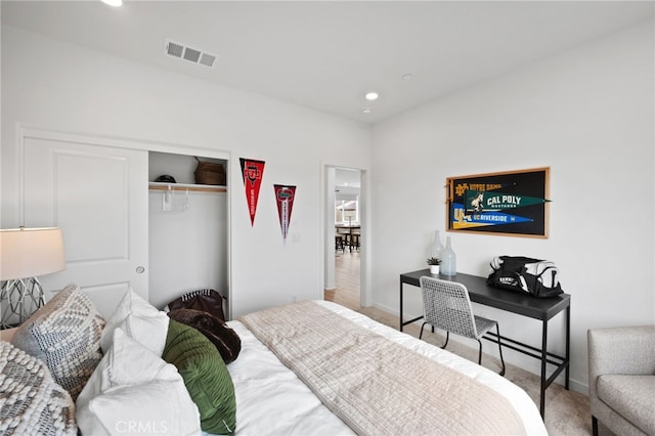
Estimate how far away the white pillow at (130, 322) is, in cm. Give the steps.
Edge pixels: (102, 332), (167, 332)
True size ~ 27.2 cm
Size in the image = 167 - 102 = 65 px
Focal length ~ 280 px
Depth = focal length * true size / size in the image = 280 * 27.2 / 65 = 117.2 cm
